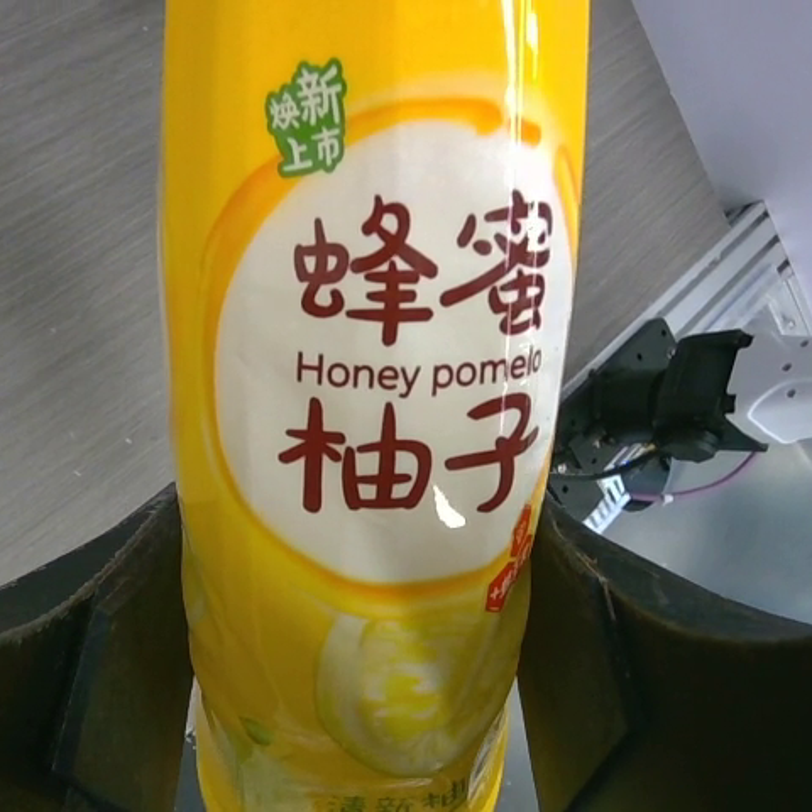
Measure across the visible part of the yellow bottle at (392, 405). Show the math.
Real span ≈ 5.2 cm
Edges: (173, 405), (555, 405)
Span in the image = 555 - 173 = 382 px
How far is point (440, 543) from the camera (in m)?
0.09
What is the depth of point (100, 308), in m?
0.40
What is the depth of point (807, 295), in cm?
72.5
